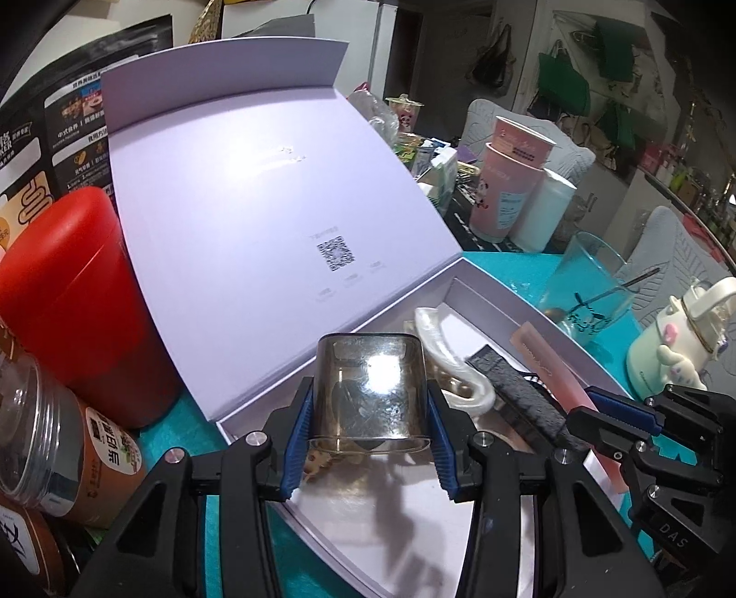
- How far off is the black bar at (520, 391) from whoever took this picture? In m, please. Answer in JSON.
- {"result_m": 0.166}
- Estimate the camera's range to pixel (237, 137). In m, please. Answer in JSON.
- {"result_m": 0.158}
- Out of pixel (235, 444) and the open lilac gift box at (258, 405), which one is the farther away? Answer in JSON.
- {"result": "open lilac gift box at (258, 405)"}
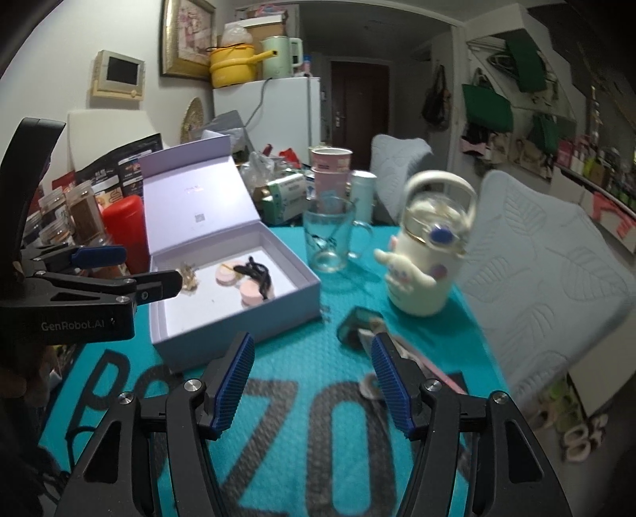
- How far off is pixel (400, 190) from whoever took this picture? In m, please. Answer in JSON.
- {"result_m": 0.642}
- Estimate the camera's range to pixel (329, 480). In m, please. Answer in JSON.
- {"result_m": 0.162}
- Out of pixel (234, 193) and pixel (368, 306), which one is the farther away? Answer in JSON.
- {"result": "pixel (234, 193)"}
